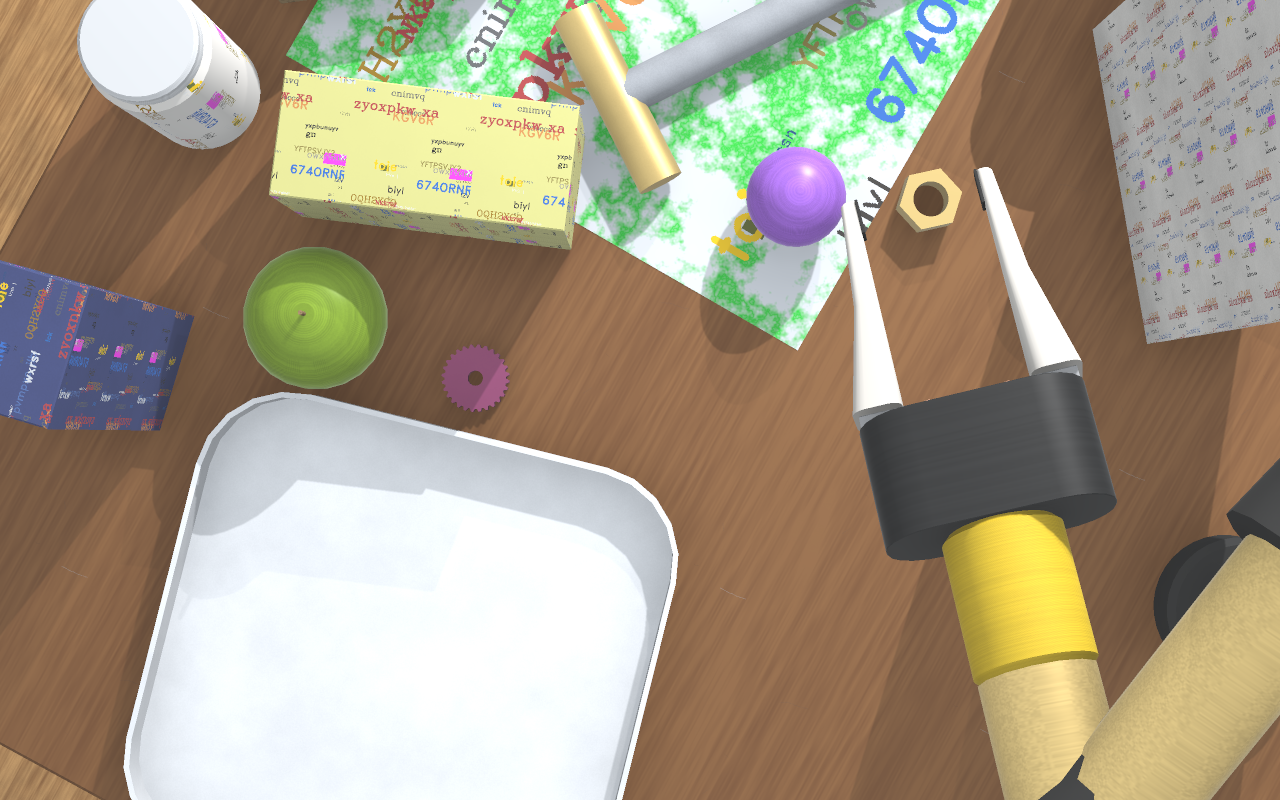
Camera distance of the nut at x=943, y=187?
=> It's roughly 105.2 cm from the lens.
Camera distance of the spot at pixel x=1021, y=439?
=> It's roughly 73.9 cm from the lens.
Camera distance of the box at x=84, y=354?
=> It's roughly 88.4 cm from the lens.
Camera distance of the spot at pixel x=387, y=174?
=> It's roughly 96.9 cm from the lens.
Camera distance of the jar at x=169, y=69?
=> It's roughly 92.3 cm from the lens.
Camera distance of the spot at pixel x=1143, y=749?
=> It's roughly 67.4 cm from the lens.
Who's closer to the camera, the spot at pixel x=55, y=790 or the spot at pixel x=1092, y=53?
=> The spot at pixel x=1092, y=53, it seems.
